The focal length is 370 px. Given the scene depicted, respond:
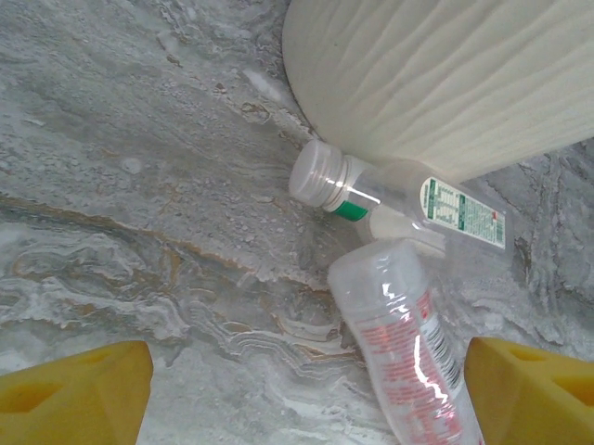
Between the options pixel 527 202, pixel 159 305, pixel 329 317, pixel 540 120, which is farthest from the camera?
pixel 527 202

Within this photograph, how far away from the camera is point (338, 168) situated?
223 mm

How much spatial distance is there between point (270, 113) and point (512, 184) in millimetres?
268

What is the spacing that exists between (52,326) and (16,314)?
0.017 meters

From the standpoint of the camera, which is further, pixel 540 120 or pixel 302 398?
pixel 302 398

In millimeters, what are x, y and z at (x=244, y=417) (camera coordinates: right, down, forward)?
(-32, 111, 205)

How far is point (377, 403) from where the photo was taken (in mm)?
244

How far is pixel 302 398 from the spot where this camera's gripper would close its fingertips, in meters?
0.149

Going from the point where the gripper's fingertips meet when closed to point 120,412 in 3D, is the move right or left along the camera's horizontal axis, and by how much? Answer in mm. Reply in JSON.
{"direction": "left", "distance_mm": 41}

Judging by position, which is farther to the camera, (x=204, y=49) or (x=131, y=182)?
(x=204, y=49)

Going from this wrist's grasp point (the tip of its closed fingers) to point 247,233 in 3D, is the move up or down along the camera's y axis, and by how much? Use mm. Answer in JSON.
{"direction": "up", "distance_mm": 29}

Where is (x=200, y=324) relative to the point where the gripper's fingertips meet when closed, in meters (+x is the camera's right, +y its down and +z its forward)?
(-0.059, 0.024, 0.116)

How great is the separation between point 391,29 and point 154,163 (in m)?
0.157

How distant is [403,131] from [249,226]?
117 mm

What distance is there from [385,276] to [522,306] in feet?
0.664

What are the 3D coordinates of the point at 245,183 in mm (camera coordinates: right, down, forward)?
(-37, -27, 244)

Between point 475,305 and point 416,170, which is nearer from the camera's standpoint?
point 416,170

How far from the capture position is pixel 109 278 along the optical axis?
0.637 ft

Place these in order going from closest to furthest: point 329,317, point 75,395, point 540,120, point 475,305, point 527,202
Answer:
point 75,395 → point 540,120 → point 329,317 → point 475,305 → point 527,202

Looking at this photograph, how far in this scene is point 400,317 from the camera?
0.694ft

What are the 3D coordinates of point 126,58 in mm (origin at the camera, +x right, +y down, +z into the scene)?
(-112, -105, 230)

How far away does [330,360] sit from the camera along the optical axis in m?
0.237

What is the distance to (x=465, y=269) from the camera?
0.312 meters

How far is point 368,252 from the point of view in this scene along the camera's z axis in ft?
0.700

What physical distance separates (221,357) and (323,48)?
206 millimetres

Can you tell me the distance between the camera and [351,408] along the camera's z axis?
0.234 metres

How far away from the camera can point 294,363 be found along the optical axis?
0.226 metres
